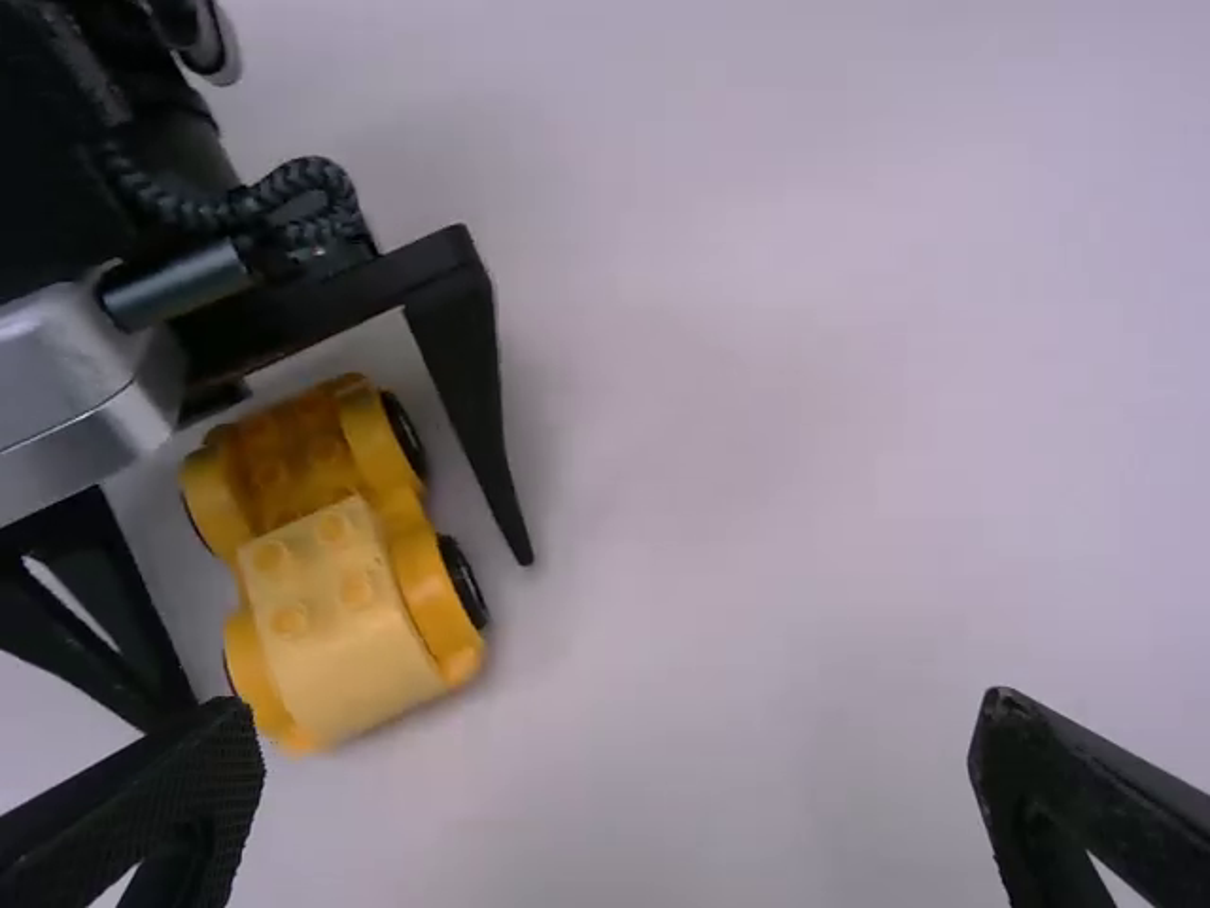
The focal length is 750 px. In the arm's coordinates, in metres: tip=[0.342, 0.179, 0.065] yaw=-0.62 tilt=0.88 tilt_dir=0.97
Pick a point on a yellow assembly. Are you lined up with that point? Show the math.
Yellow assembly: pixel (360, 623)
Spot straight below the gripper: (627, 767)
Error right in the picture ≈ -0.059 m
Error up in the picture ≈ 0.029 m
Picture right, in the arm's axes = (cos(yaw), sin(yaw)) = (cos(-0.62), sin(-0.62)) = (0.814, -0.581)
Picture up, in the arm's axes = (-sin(yaw), cos(yaw)) = (0.581, 0.814)
Move = error right * picture right + error up * picture up = -0.059 * (0.814, -0.581) + 0.029 * (0.581, 0.814) = (-0.031, 0.058) m
Goal = tip + move = (0.342, 0.179) + (-0.031, 0.058) = (0.311, 0.237) m
Length of the move = sqrt((-0.031)^2 + 0.058^2) = 0.066 m
Lined up (within 0.02 m)? 0.066 >= 0.02, so no
